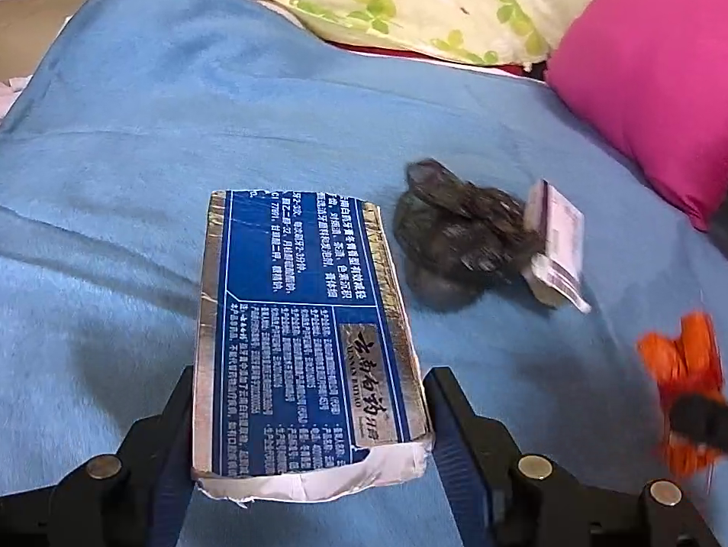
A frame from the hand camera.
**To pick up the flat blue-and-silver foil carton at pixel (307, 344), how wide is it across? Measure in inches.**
My estimate is 2.2 inches.

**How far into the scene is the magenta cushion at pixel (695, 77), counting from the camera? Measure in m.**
Depth: 0.348 meters.

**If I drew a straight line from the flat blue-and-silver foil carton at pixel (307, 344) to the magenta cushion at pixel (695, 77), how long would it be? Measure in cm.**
About 51.7 centimeters apart.

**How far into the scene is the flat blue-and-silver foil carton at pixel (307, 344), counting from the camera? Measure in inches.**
About 4.4 inches.

